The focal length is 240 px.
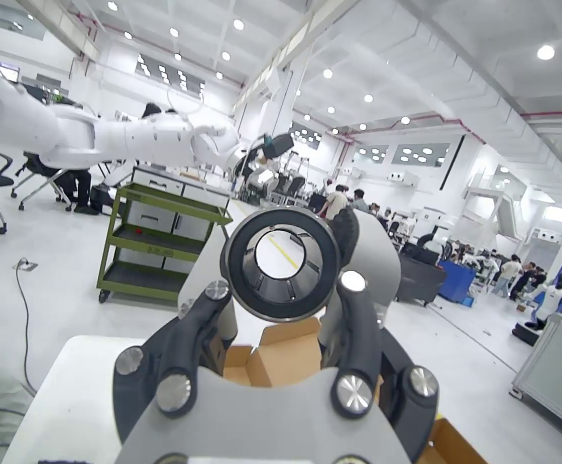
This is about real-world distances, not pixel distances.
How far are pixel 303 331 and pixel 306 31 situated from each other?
437.5 centimetres

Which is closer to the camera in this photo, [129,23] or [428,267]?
[428,267]

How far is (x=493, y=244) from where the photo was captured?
5.59 meters

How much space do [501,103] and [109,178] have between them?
610.1cm

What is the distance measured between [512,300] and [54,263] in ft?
25.04

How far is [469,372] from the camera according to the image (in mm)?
2167

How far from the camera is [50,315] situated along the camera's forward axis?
48.19 inches

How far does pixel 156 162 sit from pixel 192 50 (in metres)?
7.08

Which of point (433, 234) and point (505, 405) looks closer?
point (505, 405)

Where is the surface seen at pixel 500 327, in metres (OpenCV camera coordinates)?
(3.526, 1.529, 3.684)

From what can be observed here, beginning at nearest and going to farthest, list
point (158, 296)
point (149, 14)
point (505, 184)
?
1. point (158, 296)
2. point (149, 14)
3. point (505, 184)

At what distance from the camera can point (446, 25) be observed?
3.08m

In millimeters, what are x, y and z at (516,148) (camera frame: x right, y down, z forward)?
(4970, -1755, 4745)

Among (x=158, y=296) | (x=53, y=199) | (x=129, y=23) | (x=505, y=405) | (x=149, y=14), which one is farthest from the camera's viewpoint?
(x=129, y=23)

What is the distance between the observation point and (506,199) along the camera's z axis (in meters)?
5.05

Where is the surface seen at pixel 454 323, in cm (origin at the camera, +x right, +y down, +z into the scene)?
(240.4, 127.2, 326.7)

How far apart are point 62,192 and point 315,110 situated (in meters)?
5.79

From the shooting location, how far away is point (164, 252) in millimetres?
1498

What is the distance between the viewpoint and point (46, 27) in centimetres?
446.4

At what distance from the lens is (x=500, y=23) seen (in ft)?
8.87

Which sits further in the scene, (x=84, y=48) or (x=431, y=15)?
(x=84, y=48)

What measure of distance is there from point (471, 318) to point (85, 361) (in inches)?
188.11

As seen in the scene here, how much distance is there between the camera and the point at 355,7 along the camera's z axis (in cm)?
297.5
